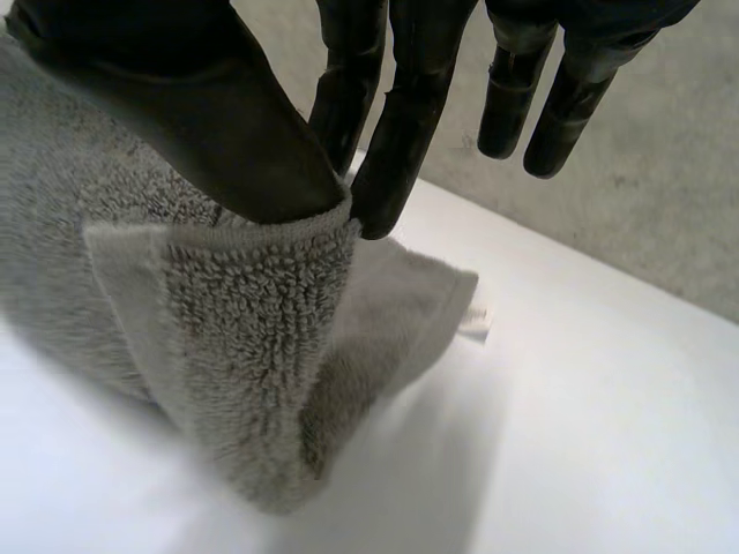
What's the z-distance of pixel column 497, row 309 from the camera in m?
0.435

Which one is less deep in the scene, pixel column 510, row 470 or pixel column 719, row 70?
pixel column 510, row 470

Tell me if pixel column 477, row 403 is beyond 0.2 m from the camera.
Yes.

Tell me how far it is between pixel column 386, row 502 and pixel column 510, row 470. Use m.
0.092

